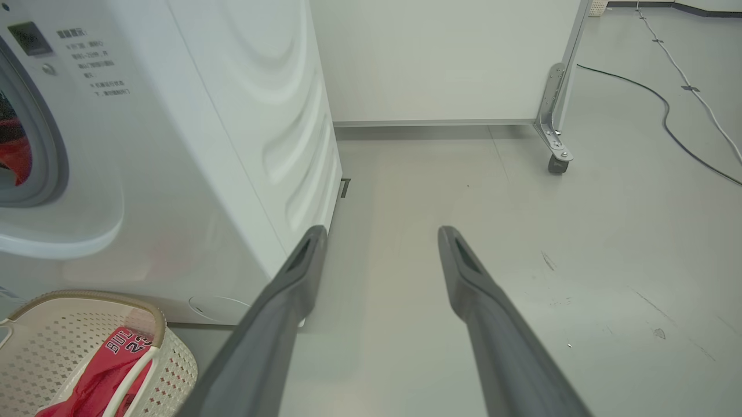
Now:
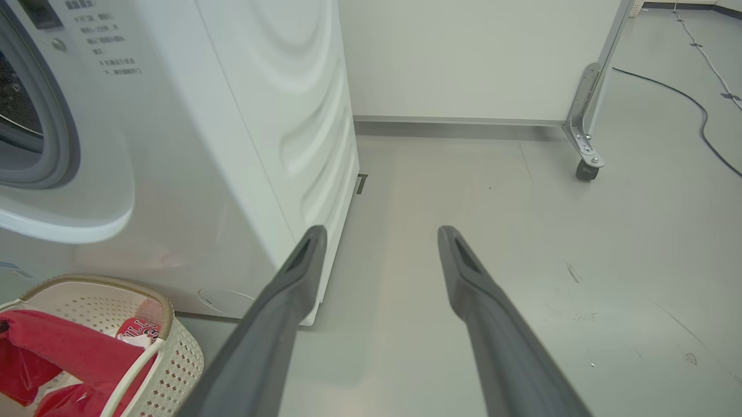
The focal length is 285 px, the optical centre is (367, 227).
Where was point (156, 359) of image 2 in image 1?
[151, 367]
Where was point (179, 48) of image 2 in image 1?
[165, 70]
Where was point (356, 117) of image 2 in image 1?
[336, 123]
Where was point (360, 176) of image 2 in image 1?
[343, 180]
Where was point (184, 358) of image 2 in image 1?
[178, 365]
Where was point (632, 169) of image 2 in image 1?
[600, 161]
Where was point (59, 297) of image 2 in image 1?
[48, 315]
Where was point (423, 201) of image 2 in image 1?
[405, 201]
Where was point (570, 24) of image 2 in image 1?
[533, 28]
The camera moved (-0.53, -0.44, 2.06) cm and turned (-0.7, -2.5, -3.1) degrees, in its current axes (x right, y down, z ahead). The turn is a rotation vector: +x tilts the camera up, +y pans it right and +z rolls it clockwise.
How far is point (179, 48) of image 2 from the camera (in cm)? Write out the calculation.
In image 1: (165, 70)
Lens distortion: small
Without the rotation = (165, 70) rotated by (0.7, 2.5, 3.1) degrees = (190, 60)
Disparity in y = 60 - 48 = 12 px
Pixels from centre = 60 - 227 = -167 px
Depth = (focal length × move down - pixels from centre × move ahead) / disparity = (285 × (-0.44) - (-167) × 2.06) / 12 = (-125.4 - (-344.02)) / 12 = 218.62 / 12 = 18.2 cm
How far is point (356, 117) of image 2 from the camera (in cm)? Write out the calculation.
In image 1: (336, 123)
Lens distortion: small
Without the rotation = (336, 123) rotated by (0.7, 2.5, 3.1) degrees = (354, 118)
Disparity in x = 354 - 356 = -2 px, too small to triangulate
Estimated depth ≈ 87.0 cm
